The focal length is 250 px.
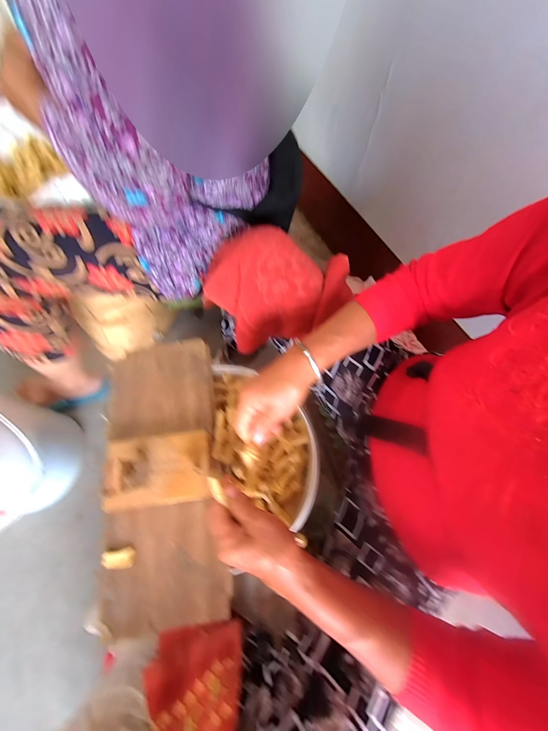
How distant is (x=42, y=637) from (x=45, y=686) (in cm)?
8.3

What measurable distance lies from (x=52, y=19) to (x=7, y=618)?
1.02m

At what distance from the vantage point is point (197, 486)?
0.35 metres

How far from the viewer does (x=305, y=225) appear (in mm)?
982

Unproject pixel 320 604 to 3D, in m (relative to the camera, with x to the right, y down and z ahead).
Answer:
(0.045, 0.232, 0.246)

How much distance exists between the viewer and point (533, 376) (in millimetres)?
195

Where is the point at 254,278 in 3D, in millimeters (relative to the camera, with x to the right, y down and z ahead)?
(-28, -128, 374)

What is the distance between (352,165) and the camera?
2.164 feet

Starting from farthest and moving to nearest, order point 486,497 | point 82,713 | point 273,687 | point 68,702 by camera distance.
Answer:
point 68,702 → point 82,713 → point 273,687 → point 486,497

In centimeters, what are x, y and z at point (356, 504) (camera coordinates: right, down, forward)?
(13.8, 23.1, 42.2)

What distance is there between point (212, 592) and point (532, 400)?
41.0 centimetres

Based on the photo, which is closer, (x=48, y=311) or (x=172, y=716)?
(x=172, y=716)

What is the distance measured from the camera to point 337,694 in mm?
290

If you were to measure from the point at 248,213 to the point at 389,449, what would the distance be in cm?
45.1

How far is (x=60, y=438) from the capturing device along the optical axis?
1.978ft

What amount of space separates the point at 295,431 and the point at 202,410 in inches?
6.44

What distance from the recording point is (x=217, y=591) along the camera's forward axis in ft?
1.08

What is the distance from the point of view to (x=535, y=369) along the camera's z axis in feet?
0.63

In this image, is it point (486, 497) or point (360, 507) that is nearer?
point (486, 497)

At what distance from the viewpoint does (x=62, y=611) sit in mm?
586

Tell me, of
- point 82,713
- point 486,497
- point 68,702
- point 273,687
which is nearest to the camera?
point 486,497

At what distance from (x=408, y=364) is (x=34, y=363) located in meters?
0.71
